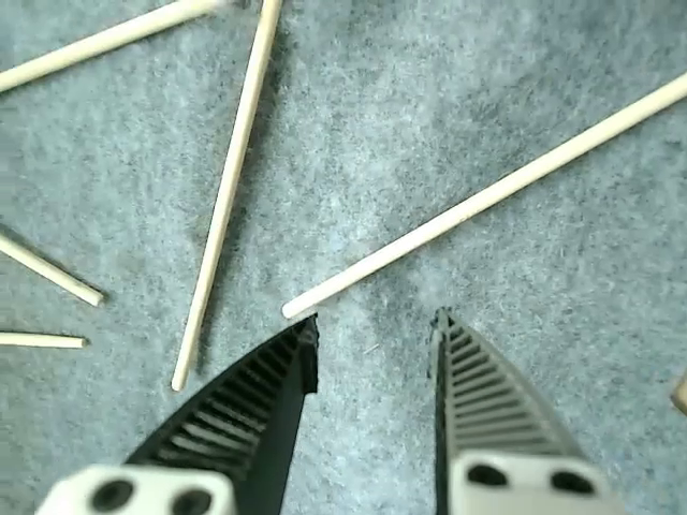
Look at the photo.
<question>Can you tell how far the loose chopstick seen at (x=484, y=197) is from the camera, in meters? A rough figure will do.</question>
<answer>Its depth is about 0.16 meters.</answer>
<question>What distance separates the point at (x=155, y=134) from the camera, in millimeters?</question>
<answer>Close to 185 millimeters.</answer>
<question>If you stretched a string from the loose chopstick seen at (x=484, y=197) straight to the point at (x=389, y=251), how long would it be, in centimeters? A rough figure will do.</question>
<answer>Around 4 centimeters, point to point.</answer>
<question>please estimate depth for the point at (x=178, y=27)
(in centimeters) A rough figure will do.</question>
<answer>About 17 centimeters from the camera.</answer>
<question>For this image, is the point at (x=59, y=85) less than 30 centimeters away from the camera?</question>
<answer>Yes</answer>
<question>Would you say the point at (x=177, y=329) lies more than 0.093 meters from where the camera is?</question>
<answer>Yes</answer>
